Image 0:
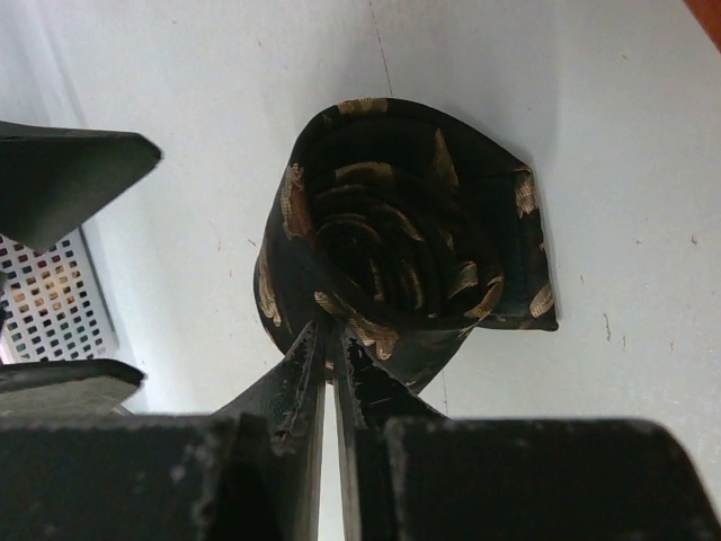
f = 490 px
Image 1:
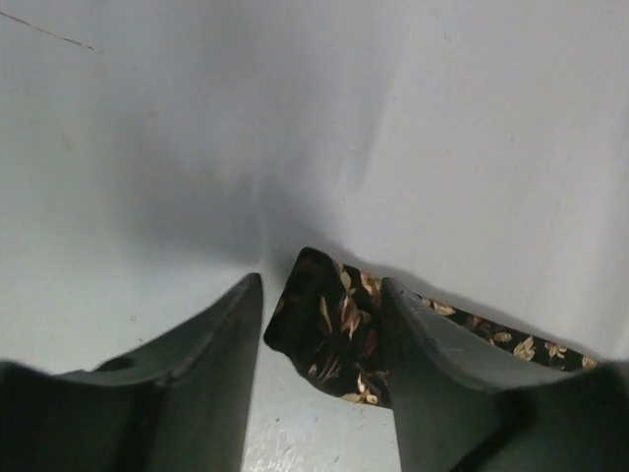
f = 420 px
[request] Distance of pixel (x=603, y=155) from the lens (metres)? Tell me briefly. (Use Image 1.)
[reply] Somewhere near 0.277m.
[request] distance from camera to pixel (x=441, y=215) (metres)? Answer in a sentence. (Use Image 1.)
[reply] I'd estimate 0.206m.
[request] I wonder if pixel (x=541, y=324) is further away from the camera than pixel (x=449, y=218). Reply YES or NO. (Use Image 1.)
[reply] YES.
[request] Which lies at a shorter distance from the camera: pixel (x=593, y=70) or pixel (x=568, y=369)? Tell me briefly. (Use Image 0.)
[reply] Pixel (x=593, y=70).
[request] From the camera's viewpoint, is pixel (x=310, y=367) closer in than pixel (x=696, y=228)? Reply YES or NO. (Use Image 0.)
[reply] YES.
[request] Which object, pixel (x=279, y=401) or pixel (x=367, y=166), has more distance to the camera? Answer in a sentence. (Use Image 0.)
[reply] The farther one is pixel (x=367, y=166).
